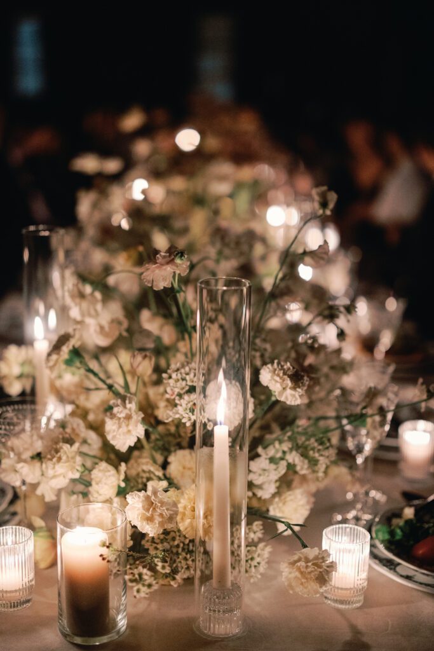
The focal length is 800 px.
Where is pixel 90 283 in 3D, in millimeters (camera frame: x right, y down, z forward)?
(-234, -77, 1476)

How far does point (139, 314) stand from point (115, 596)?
0.65 m

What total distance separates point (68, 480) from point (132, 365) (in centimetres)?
19

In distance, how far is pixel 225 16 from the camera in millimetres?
6348

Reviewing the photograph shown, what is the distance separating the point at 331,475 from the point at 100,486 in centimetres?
42

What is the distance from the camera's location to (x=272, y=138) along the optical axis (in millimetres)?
5957

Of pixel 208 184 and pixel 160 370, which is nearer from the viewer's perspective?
pixel 160 370

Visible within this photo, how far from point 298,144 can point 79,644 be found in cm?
537

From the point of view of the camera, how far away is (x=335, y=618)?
1120 millimetres

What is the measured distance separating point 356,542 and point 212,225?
1.12 meters

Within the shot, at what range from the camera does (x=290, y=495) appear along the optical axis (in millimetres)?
1261

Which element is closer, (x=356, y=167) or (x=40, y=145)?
(x=40, y=145)

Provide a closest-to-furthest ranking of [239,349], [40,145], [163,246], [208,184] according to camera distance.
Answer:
[239,349]
[163,246]
[208,184]
[40,145]

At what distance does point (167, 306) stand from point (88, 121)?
11.3ft

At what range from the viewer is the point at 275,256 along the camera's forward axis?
1965mm

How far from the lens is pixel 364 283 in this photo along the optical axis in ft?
10.9

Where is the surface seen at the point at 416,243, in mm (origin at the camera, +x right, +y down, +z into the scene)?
(1038, -425, 4141)

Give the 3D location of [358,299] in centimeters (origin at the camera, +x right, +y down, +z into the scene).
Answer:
(46, -9, 262)

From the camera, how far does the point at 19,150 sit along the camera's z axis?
380cm

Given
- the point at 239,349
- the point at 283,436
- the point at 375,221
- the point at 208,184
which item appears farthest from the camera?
the point at 375,221

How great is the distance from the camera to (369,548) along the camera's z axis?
1221 millimetres

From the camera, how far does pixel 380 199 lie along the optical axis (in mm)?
4148
